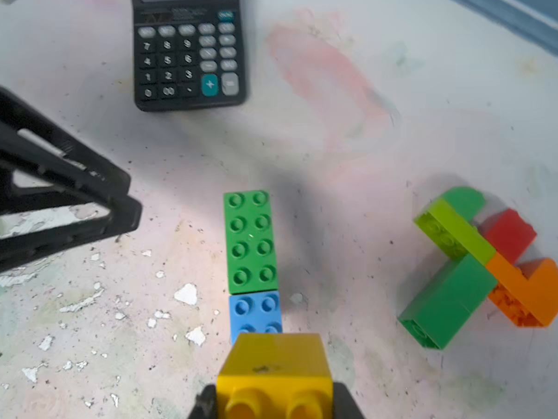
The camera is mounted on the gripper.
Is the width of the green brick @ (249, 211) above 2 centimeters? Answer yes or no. yes
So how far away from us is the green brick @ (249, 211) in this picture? 21.4 centimeters
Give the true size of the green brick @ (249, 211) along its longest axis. 6.4 centimeters
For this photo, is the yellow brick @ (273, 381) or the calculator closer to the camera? the yellow brick
